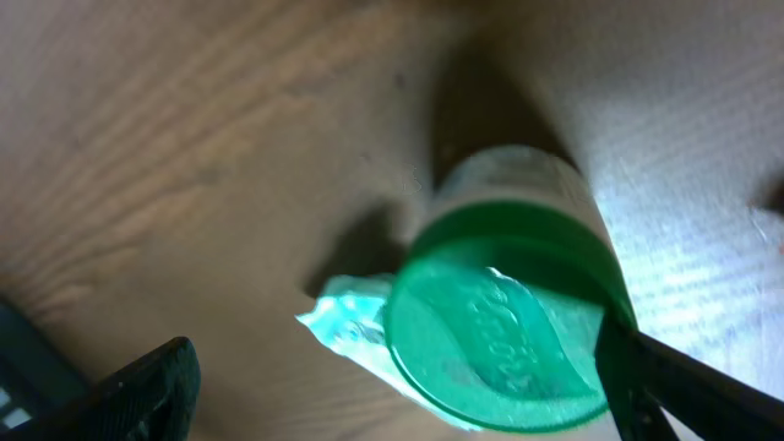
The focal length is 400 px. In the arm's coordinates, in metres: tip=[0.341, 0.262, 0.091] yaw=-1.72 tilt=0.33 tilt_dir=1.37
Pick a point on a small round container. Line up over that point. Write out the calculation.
Small round container: at (507, 289)
Going straight down, the gripper lands at: (403, 332)
Gap right in the image ≈ 0.024 m
Gap up in the image ≈ 0.017 m
Image right, in the arm's axes = (cos(yaw), sin(yaw)) = (cos(-1.72), sin(-1.72)) = (-0.149, -0.989)
Image up, in the arm's axes = (-sin(yaw), cos(yaw)) = (0.989, -0.149)
Move = gap right · image right + gap up · image up = 0.024 · (-0.149, -0.989) + 0.017 · (0.989, -0.149) = (0.013, -0.026) m
New position = tip + move = (0.341, 0.262) + (0.013, -0.026) = (0.354, 0.236) m
Distance to move = √(0.013² + (-0.026)²) = 0.029 m
Already lined up (within 0.02 m)? 0.029 ≥ 0.02, so no
